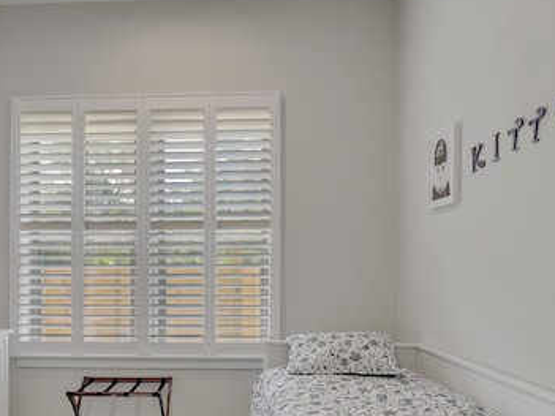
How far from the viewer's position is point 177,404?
146 inches

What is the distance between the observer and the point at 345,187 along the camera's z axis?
12.8ft

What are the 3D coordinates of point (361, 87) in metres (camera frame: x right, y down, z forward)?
(0.56, -0.81, 3.95)

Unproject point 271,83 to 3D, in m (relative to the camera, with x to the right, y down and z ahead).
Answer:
(-0.06, -0.85, 3.90)

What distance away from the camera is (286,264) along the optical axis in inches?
150

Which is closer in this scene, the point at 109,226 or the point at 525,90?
the point at 525,90

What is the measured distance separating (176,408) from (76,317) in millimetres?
933

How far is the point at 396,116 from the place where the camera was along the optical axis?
3949 mm

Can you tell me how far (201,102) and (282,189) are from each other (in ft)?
2.67

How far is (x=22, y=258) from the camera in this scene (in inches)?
145

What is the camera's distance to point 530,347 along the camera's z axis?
7.18 feet

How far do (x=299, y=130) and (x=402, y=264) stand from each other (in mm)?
1132

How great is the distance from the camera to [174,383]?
3711 mm

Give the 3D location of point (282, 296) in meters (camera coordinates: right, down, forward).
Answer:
(0.02, 0.60, 3.78)

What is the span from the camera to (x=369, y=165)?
3914mm

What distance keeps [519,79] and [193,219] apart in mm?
2160

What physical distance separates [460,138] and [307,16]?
1603 mm

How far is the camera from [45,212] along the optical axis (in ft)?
12.2

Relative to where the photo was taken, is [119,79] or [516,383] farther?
[119,79]

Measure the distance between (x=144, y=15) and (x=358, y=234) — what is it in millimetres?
2124

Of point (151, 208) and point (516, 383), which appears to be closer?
point (516, 383)
